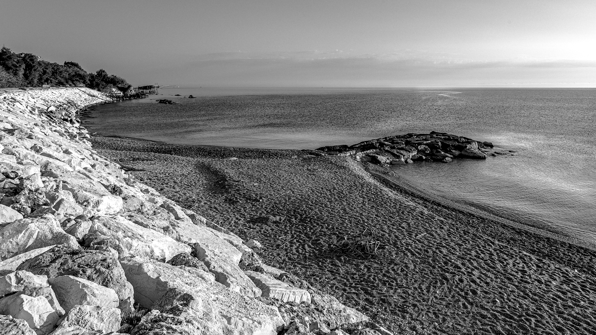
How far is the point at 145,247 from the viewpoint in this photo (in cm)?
550

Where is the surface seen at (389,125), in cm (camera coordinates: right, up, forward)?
(1313, 604, 4869)

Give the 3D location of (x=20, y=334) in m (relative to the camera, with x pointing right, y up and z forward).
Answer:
(-2.48, -1.50, 3.02)

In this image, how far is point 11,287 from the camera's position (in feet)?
11.9

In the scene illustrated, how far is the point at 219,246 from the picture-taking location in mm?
7578

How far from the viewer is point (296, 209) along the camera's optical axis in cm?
1352

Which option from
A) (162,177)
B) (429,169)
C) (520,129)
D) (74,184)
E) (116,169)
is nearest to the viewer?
(74,184)

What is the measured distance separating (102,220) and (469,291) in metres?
8.52

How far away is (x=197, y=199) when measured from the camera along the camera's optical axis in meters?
14.1

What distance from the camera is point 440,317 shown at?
7543mm

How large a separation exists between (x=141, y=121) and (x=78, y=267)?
49.7 m

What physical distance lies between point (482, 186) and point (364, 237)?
1303 centimetres

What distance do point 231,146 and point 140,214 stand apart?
79.2 feet

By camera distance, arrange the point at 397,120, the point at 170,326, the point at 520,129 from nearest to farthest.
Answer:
the point at 170,326 < the point at 520,129 < the point at 397,120

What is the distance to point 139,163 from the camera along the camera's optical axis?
19.9m

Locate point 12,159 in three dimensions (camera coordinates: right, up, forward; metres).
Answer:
(-6.78, 0.19, 8.01)

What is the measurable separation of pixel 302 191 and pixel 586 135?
139ft

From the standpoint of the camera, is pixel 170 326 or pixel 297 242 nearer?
pixel 170 326

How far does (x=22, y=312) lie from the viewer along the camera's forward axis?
3.31m

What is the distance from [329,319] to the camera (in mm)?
5883

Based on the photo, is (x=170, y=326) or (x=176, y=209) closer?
(x=170, y=326)

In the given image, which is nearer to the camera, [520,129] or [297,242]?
[297,242]

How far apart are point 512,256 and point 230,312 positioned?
10.4 metres
